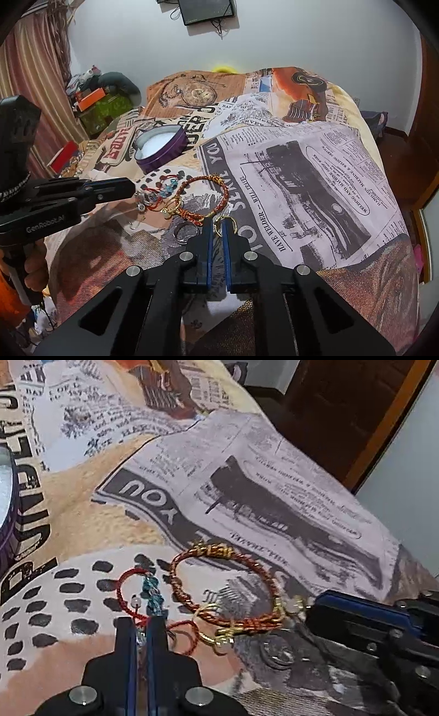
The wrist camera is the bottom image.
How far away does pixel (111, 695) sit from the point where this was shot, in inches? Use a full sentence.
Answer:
From the viewpoint of this photo, pixel (111, 695) is 3.1in away.
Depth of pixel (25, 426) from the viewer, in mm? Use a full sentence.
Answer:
Relative to the camera, pixel (25, 426) sits at a depth of 258mm.
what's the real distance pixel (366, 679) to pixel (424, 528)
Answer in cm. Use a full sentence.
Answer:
distance from pixel (366, 679) to pixel (424, 528) is roughly 115.0cm
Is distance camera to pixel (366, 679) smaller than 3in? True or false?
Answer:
false
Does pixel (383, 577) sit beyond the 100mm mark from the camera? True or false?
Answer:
true
